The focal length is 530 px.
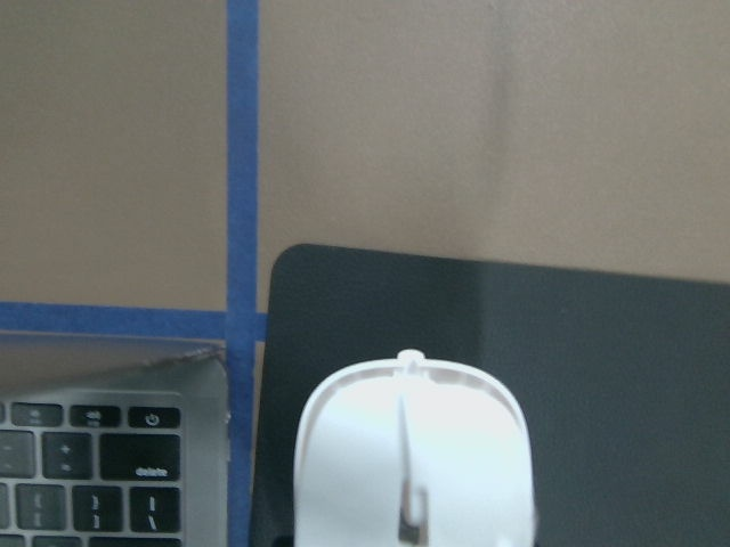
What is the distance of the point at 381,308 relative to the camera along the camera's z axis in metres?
0.184

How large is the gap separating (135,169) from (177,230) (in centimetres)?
2.4

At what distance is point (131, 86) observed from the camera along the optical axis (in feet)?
0.565

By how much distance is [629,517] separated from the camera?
0.639 ft

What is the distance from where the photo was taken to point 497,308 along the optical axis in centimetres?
18.4

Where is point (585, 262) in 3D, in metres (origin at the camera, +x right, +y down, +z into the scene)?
(0.076, -0.005, 0.183)

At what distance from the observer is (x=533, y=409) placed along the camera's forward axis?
7.44 inches

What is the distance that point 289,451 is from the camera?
0.624ft

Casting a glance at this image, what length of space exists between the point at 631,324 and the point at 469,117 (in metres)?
0.092

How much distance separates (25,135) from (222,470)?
0.129 meters

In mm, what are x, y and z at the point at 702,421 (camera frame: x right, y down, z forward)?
(122, 53, 191)

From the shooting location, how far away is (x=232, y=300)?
0.599ft

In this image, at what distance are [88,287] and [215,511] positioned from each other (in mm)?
88

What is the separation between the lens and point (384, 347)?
185mm

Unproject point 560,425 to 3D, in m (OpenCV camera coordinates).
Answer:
(0.070, 0.054, 0.190)

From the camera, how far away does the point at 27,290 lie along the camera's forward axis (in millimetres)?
180

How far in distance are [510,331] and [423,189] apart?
5.8cm

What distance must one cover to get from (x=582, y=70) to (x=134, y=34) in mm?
147
